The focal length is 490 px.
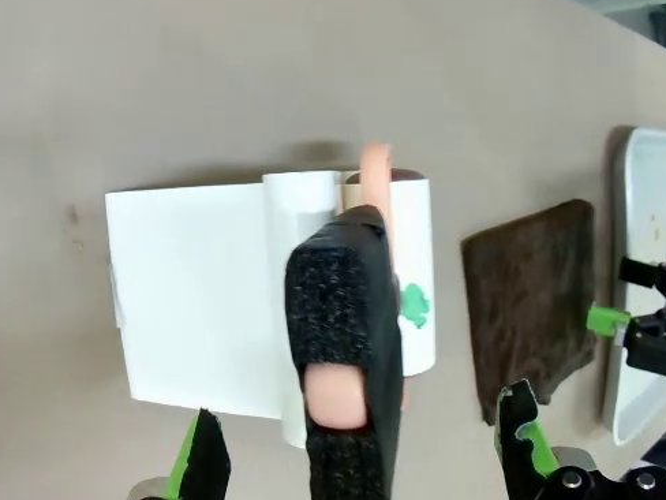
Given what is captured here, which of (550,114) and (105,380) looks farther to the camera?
(550,114)

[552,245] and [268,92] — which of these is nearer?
[268,92]

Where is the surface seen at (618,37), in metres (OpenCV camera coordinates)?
(0.323, -0.235, 0.455)

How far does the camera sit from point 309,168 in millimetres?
283

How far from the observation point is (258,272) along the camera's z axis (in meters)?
0.190

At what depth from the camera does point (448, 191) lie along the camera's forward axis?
1.112 ft

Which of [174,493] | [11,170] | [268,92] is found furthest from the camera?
[268,92]

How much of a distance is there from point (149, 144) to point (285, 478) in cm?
22.8

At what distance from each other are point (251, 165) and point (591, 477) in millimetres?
225

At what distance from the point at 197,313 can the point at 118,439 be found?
0.094 m

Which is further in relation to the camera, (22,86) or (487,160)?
(487,160)

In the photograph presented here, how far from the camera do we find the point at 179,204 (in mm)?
199

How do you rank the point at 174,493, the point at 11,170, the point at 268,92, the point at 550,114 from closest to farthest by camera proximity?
1. the point at 174,493
2. the point at 11,170
3. the point at 268,92
4. the point at 550,114

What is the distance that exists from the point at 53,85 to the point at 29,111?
0.058 ft

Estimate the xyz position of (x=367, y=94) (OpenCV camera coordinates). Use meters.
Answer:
(0.022, -0.097, 0.299)

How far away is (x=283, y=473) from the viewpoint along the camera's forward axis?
30.6 cm

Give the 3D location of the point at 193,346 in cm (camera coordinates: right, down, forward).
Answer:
(-6.1, 4.3, 20.9)

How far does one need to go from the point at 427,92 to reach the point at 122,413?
0.903ft

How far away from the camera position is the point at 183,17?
9.38 inches

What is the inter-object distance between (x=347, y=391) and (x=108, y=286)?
158mm

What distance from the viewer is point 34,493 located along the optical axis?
199 millimetres

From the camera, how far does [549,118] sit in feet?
1.284

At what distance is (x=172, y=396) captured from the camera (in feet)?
0.722
